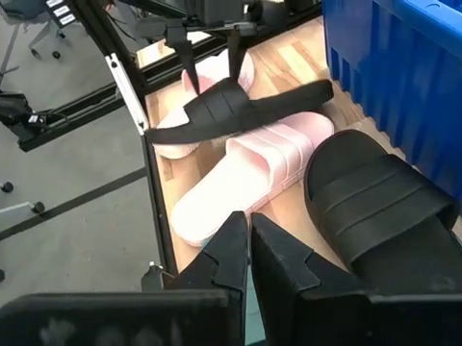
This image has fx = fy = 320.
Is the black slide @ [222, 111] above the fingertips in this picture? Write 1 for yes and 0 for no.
1
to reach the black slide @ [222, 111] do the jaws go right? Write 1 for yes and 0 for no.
0
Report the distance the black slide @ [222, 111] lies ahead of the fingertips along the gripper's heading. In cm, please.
About 29.5 centimeters
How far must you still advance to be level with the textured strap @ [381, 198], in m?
About 0.152 meters
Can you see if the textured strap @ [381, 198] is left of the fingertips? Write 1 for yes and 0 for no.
0
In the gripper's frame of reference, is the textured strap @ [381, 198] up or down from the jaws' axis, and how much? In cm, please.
Down: 6.3 centimeters
